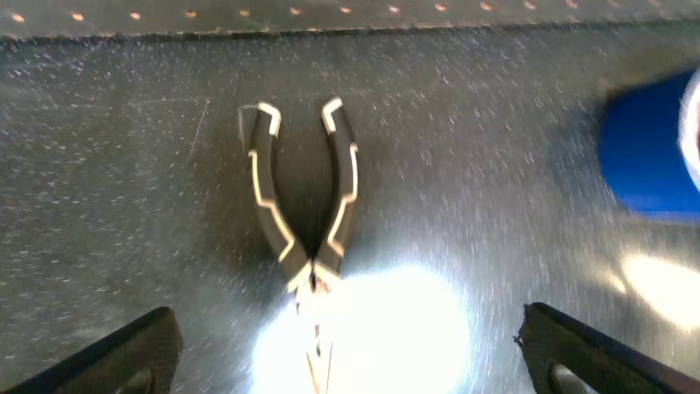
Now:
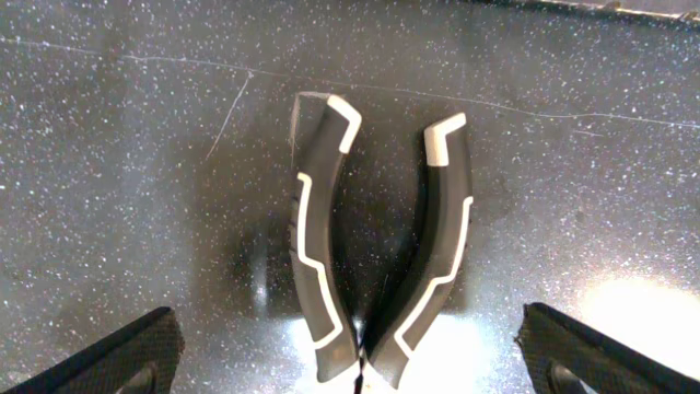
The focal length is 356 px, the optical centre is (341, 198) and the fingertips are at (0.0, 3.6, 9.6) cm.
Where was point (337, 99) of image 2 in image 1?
[263, 104]
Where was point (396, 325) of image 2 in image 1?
[327, 234]
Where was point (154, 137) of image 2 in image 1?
[152, 151]
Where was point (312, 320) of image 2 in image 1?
[274, 241]
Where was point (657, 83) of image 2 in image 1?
[456, 64]
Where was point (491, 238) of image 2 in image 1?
[381, 175]
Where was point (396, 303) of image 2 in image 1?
[326, 223]
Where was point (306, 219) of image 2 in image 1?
[258, 177]
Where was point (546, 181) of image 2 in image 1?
[405, 132]
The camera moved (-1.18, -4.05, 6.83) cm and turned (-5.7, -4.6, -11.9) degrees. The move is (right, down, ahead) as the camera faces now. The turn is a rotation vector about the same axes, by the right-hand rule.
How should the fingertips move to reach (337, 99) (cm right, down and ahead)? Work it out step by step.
In image 1: (263, 104)
Lens distortion: small
With the camera's turn undone = (263, 104) rotated by (5.7, 4.6, 11.9) degrees = (315, 55)
Parallax in y = 55 − 99 = -44 px
Pixels from centre = 55 − 198 = -143 px
Depth = (focal length × move down − pixels from centre × move ahead) / parallax = (356 × (-4.05) − (-143) × 6.83) / (-44) = (-1441.8 − (-976.69)) / (-44) = -465.11 / (-44) = 10.6 cm
Right of the camera = (x − centre x) × depth / focal length = (337 − 341) × 10.6 / 356 = -0.1 cm
Down from the camera = (y − centre y) × depth / focal length = (99 − 198) × 10.6 / 356 = -2.9 cm
From the fingertips = (right, down, depth) − fingertips = (-0.1, -2.9, 10.6) − (0.0, 3.6, 9.6) = (-0.1, -6.5, 1.0) cm
Would the fingertips close on that exact spot? no
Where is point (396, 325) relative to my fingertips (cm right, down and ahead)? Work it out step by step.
In image 1: (327, 234)
Lens distortion: small
With the camera's turn undone = (327, 234) rotated by (5.7, 4.6, 11.9) degrees = (352, 198)
Parallax in y = 198 − 325 = -127 px
Pixels from centre = 198 − 198 = 0 px
Depth = (focal length × move down − pixels from centre × move ahead) / parallax = (356 × (-4.05) − 0 × 6.83) / (-127) = (-1441.8 − 0) / (-127) = -1441.8 / (-127) = 11.4 cm
Right of the camera = (x − centre x) × depth / focal length = (396 − 341) × 11.4 / 356 = 1.8 cm
Down from the camera = (y − centre y) × depth / focal length = (325 − 198) × 11.4 / 356 = 4.1 cm
From the fingertips = (right, down, depth) − fingertips = (1.8, 4.1, 11.4) − (0.0, 3.6, 9.6) = (1.8, 0.5, 1.8) cm
Would the fingertips close on that exact spot? maybe
